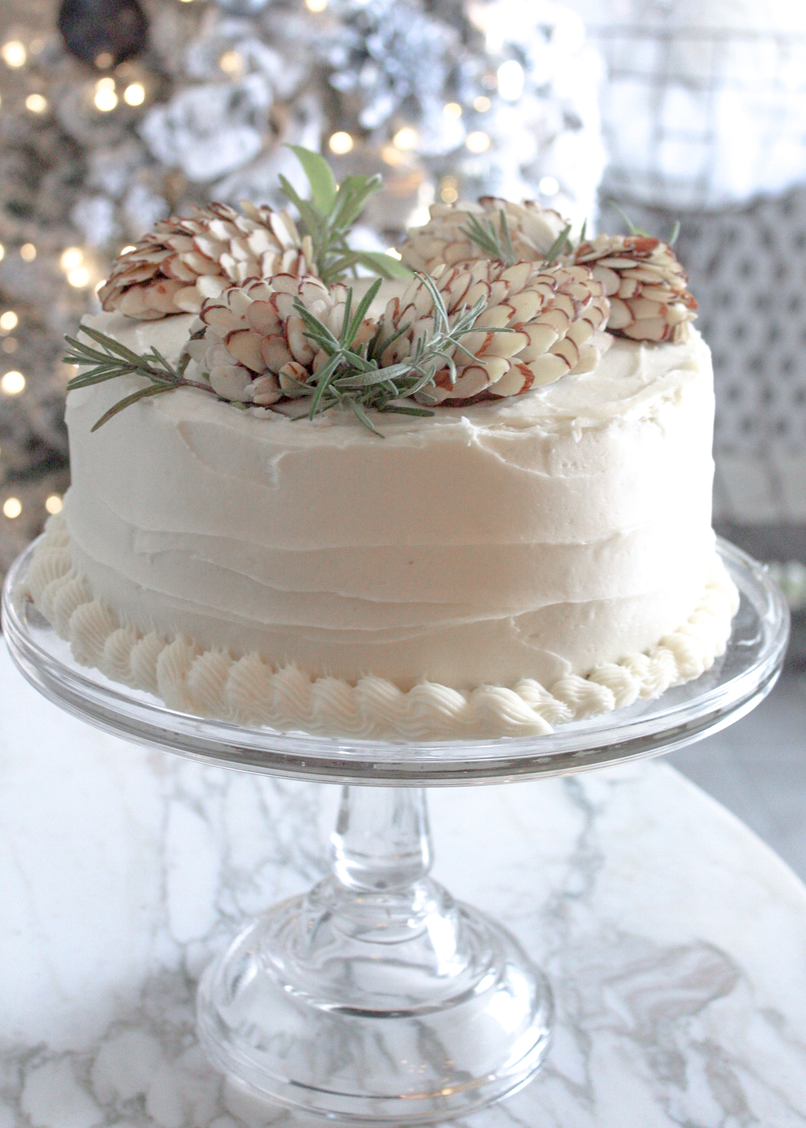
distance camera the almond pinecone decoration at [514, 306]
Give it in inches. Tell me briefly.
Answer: Roughly 23.7 inches.
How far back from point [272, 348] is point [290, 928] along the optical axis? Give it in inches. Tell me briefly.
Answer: 6.9 inches farther.
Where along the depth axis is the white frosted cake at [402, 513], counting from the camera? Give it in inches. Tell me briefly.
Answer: Estimated at 23.3 inches.
